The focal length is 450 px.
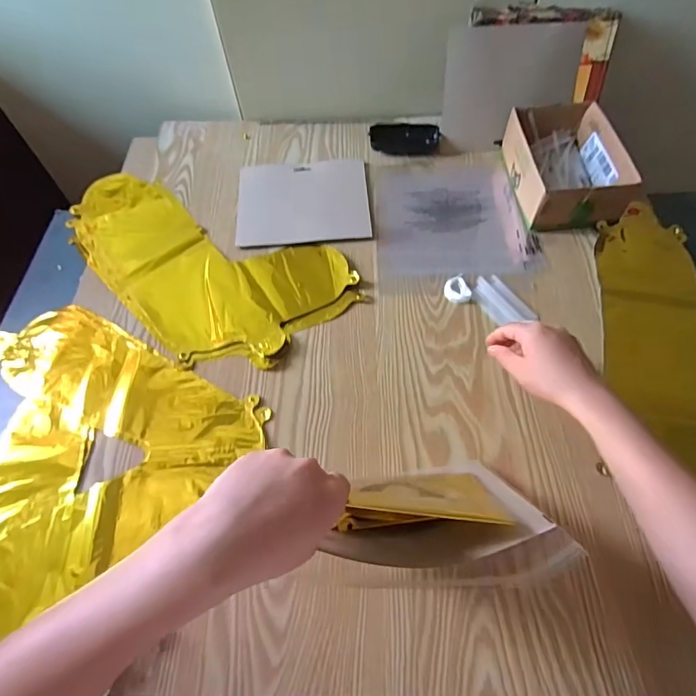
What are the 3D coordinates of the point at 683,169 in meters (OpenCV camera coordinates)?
(0.598, -0.318, 0.804)

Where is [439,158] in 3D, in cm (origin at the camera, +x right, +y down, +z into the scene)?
(14.9, -30.8, 73.4)

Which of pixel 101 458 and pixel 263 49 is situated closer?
pixel 101 458

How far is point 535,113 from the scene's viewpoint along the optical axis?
680 millimetres

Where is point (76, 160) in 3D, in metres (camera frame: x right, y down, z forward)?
(-0.603, -0.417, 1.004)

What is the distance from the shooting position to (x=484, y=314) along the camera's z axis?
56.6cm

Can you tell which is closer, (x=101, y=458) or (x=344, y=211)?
(x=101, y=458)

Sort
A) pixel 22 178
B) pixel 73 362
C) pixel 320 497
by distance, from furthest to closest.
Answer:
pixel 22 178
pixel 73 362
pixel 320 497

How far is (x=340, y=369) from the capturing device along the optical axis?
0.537 metres

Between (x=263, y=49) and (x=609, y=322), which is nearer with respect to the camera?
(x=609, y=322)

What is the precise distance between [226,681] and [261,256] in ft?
1.591

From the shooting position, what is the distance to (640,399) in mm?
547

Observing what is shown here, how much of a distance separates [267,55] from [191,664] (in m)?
0.819

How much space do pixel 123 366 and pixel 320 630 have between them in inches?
14.59

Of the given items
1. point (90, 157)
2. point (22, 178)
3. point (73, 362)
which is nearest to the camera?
point (73, 362)

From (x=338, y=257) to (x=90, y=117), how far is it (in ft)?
2.361

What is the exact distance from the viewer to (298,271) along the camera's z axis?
24.13 inches

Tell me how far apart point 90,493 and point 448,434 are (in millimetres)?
384

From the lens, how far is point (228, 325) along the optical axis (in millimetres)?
572

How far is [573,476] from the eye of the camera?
0.461 metres

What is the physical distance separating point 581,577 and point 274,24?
32.40 inches

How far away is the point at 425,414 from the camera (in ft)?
1.646

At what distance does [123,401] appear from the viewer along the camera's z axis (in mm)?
529
